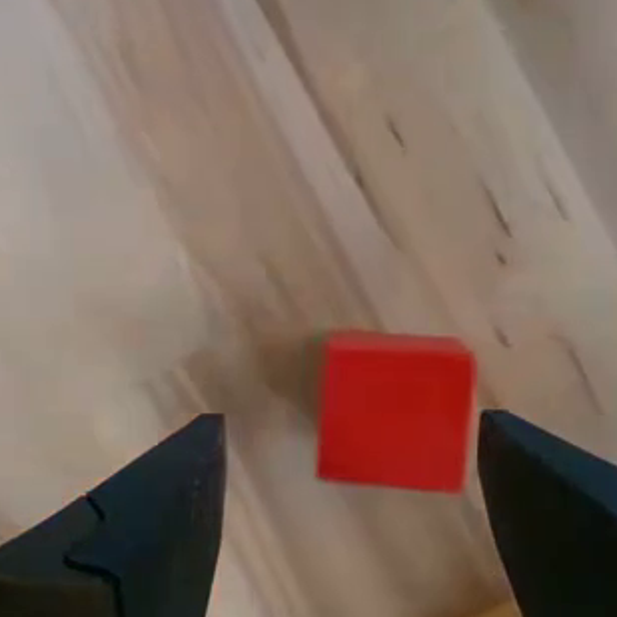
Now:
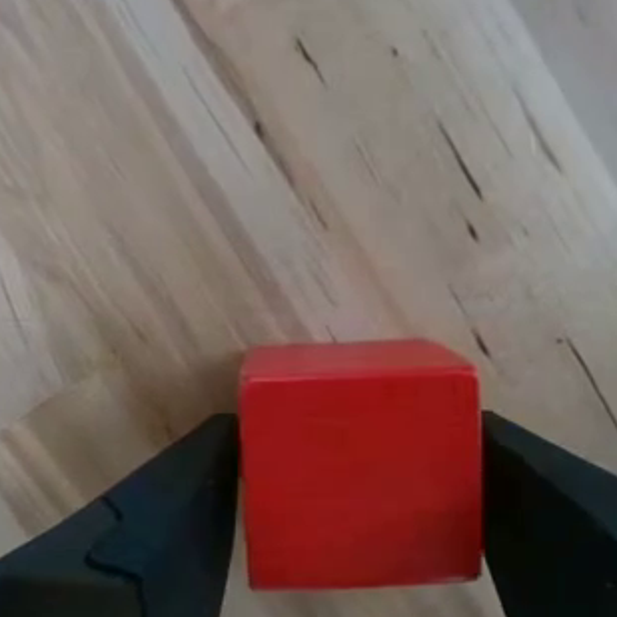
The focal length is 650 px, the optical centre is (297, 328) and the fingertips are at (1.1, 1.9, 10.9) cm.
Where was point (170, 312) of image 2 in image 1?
[286, 297]
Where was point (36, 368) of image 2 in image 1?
[192, 327]
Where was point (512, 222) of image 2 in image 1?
[530, 255]
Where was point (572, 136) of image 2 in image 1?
[577, 197]
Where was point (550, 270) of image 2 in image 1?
[555, 291]
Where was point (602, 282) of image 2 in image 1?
[592, 303]
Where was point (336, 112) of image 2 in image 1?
[412, 171]
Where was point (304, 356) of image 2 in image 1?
[370, 339]
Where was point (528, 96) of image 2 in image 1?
[548, 167]
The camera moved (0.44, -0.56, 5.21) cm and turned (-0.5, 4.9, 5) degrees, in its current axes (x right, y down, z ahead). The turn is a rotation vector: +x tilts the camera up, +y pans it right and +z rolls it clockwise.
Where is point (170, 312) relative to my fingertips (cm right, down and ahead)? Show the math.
Match in image 1: (286, 297)
Lens distortion: small
Corrected for the turn = (286, 297) rotated by (0.5, -4.9, -5) degrees = (227, 295)
Shift in x = 227 - 170 = 57 px
Pixels from centre = 227 - 297 = -70 px
Depth = (focal length * move right - pixels from centre * move ahead) / shift = (650 * 0.44 - (-70) * 5.21) / 57 = (286 - (-364.7)) / 57 = 650.7 / 57 = 11.4 cm
Right of the camera = (x - centre x) * depth / focal length = (170 - 297) * 11.4 / 650 = -2.2 cm
Down from the camera = (y - centre y) * depth / focal length = (312 - 328) * 11.4 / 650 = -0.3 cm
Offset = (right, down, depth) - fingertips = (-2.2, -0.3, 11.4) - (1.1, 1.9, 10.9) = (-3.3, -2.2, 0.5) cm
Would the fingertips close on that exact spot? no
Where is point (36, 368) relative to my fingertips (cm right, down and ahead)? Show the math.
Match in image 1: (192, 327)
Lens distortion: small
Corrected for the turn = (192, 327) rotated by (0.5, -4.9, -5) degrees = (134, 333)
Shift in x = 134 - 36 = 98 px
Pixels from centre = 134 - 297 = -163 px
Depth = (focal length * move right - pixels from centre * move ahead) / shift = (650 * 0.44 - (-163) * 5.21) / 98 = (286 - (-849.23)) / 98 = 1135.23 / 98 = 11.6 cm
Right of the camera = (x - centre x) * depth / focal length = (36 - 297) * 11.6 / 650 = -4.7 cm
Down from the camera = (y - centre y) * depth / focal length = (368 - 328) * 11.6 / 650 = 0.7 cm
Offset = (right, down, depth) - fingertips = (-4.7, 0.7, 11.6) - (1.1, 1.9, 10.9) = (-5.8, -1.2, 0.7) cm
Would the fingertips close on that exact spot? no
